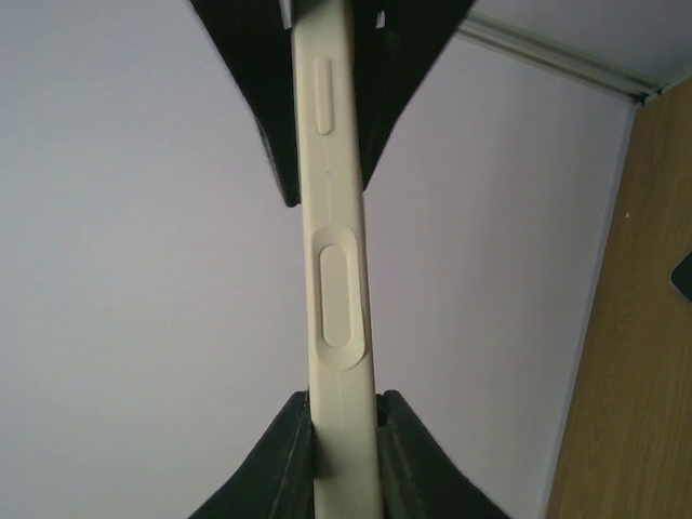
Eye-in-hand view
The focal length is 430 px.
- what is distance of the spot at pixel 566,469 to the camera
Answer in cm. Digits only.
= 53
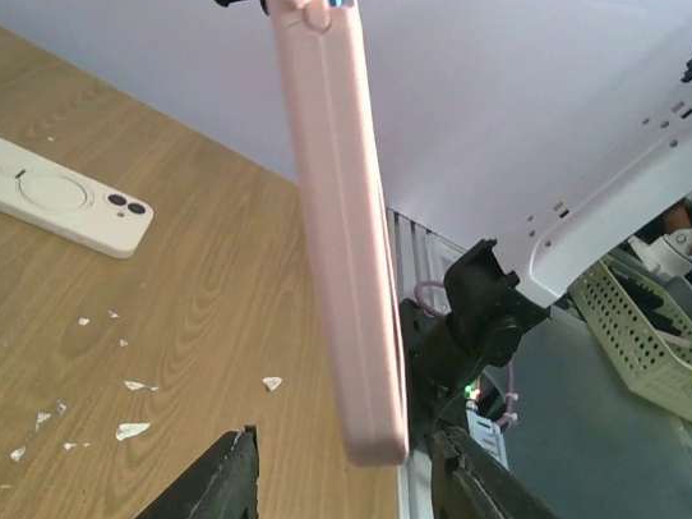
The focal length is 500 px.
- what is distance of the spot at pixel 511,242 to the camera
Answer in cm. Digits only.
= 44
